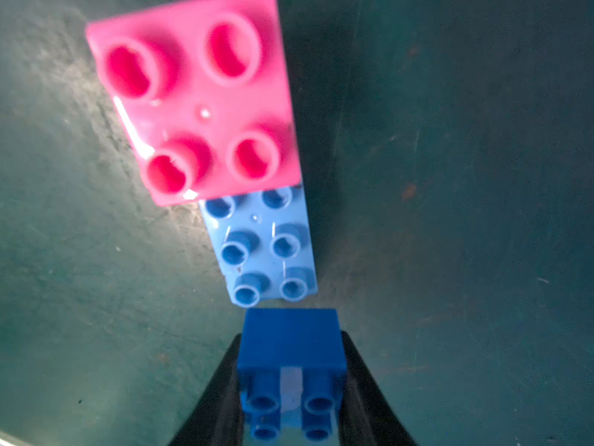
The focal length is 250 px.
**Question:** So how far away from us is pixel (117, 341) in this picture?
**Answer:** 125 mm

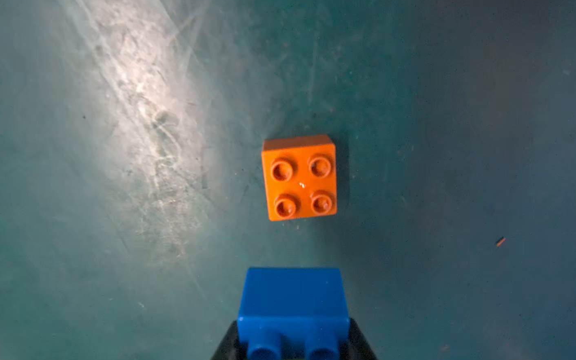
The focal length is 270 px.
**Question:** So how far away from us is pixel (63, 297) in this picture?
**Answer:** 154 mm

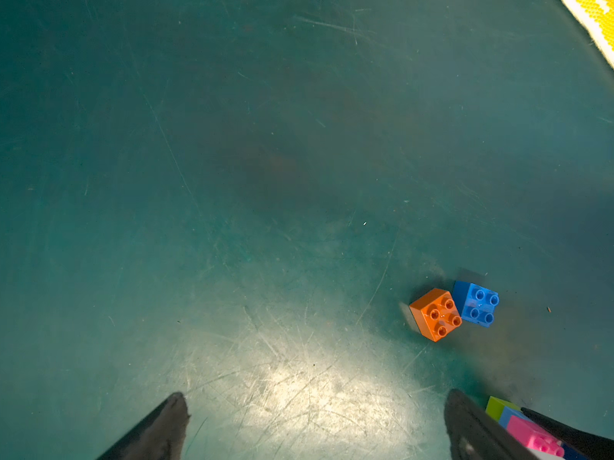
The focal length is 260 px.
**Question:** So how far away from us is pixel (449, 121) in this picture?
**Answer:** 239 mm

